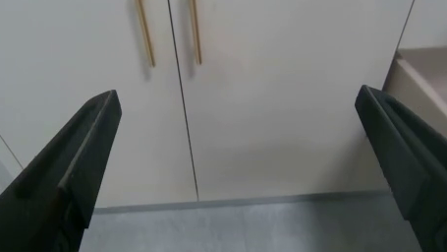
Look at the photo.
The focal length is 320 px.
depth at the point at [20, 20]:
18.7in
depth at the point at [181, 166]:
29.4in
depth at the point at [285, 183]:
32.7in
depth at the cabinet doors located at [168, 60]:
21.6in
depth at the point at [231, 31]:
20.5in
